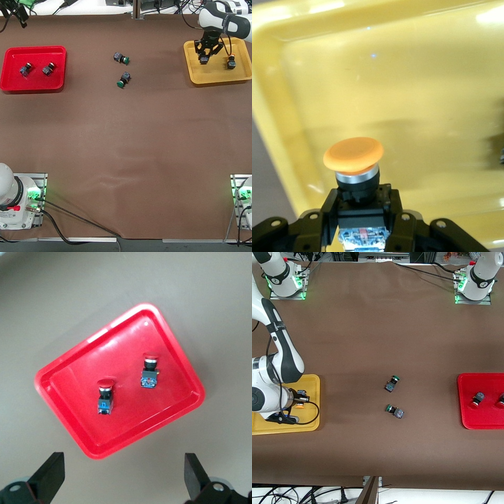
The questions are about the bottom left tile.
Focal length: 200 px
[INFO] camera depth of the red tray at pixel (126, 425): 0.511 m
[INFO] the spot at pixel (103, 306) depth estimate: 0.456 m
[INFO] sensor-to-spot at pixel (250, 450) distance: 0.493 m
